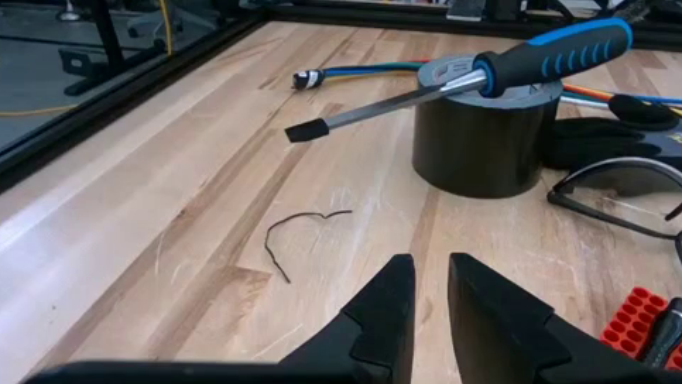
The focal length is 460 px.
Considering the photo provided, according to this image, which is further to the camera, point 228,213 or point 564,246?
point 228,213

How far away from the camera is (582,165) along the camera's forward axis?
349mm

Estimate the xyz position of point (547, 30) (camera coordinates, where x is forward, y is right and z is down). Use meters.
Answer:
(0.637, 0.298, -0.234)

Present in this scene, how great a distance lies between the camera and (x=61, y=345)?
0.243 m

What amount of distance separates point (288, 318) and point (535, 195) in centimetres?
20.6

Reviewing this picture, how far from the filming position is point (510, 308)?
7.1cm

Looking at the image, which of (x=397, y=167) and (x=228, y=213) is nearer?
(x=228, y=213)

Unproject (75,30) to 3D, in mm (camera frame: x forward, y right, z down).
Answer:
(3893, -2154, -1317)

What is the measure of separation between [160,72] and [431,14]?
1.376 feet

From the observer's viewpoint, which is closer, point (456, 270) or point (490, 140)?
point (456, 270)

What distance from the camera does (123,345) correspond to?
241 mm

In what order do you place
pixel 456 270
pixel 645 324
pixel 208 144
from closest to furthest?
1. pixel 456 270
2. pixel 645 324
3. pixel 208 144

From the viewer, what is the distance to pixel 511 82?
0.304 meters

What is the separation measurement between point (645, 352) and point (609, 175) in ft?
0.557

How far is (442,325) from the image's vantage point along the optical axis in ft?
0.790

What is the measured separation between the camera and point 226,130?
438mm

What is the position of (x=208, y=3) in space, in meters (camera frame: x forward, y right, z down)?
(3.541, -0.995, -1.424)

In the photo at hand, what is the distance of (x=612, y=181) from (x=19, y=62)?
389.2 cm

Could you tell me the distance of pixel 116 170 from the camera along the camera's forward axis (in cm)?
38.4

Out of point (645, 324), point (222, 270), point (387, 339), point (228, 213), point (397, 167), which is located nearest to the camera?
point (387, 339)

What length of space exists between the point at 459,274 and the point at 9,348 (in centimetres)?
25.3

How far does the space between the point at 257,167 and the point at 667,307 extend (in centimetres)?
29.6

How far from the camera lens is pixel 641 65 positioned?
562mm
